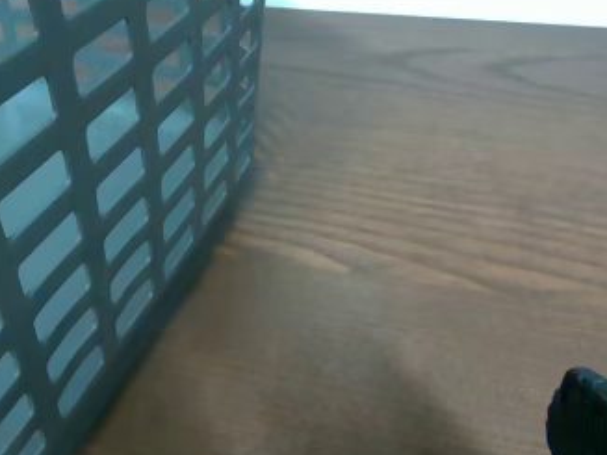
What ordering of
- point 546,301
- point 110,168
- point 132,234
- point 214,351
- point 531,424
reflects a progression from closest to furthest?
point 110,168
point 132,234
point 531,424
point 214,351
point 546,301

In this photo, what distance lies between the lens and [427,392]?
0.276 metres

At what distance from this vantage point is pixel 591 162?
40.4 cm

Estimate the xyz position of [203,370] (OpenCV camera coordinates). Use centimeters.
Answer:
(-4.7, 6.6, 28.2)

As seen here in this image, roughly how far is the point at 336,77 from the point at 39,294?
14.25 inches

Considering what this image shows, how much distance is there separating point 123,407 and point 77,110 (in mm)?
156

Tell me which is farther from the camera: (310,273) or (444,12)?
(444,12)

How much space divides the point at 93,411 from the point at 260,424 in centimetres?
7.0

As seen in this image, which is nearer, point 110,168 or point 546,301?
point 110,168

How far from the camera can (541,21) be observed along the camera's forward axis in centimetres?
56.5

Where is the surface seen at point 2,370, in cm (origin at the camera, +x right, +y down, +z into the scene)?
(-8.7, 4.1, 17.1)

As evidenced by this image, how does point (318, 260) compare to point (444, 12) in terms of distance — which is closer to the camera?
point (318, 260)

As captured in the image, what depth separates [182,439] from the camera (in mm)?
257

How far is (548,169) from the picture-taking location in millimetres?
397

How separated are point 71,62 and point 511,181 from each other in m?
0.305

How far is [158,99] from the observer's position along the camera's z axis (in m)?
0.204

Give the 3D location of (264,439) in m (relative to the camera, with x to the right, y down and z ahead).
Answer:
(-0.017, 0.088, 0.258)

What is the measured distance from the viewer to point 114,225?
0.201 metres

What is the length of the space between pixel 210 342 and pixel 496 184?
0.206 metres

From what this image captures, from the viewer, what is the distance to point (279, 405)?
269mm

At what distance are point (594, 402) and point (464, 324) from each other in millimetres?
220

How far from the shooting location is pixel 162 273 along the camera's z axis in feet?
0.843

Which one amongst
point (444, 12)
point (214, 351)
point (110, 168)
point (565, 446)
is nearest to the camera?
point (565, 446)
